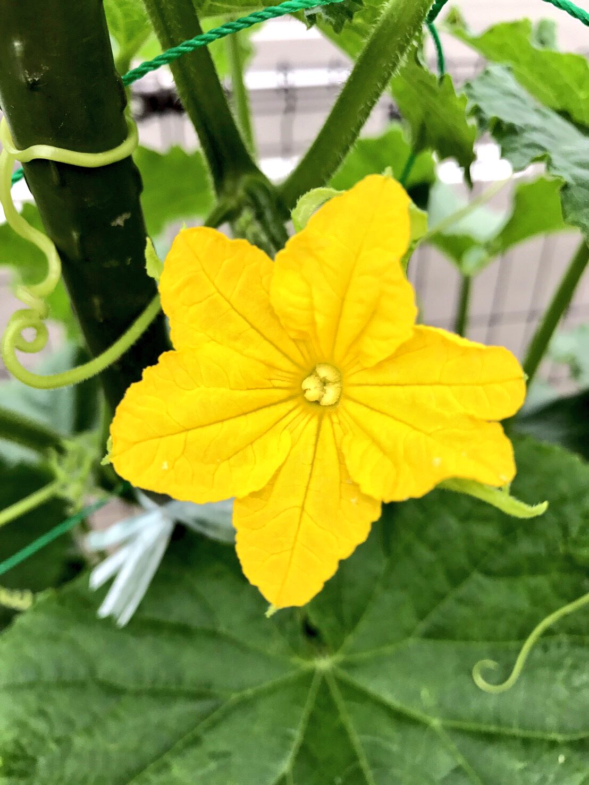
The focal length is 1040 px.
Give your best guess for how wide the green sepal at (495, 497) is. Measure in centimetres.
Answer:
0.3 cm
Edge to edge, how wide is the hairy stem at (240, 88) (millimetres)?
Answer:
3 mm
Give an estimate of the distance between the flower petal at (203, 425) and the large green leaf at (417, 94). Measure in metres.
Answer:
0.089 m
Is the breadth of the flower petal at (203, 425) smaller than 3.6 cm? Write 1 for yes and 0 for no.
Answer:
1
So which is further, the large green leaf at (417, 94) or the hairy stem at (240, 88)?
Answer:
the hairy stem
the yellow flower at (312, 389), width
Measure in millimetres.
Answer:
56 mm
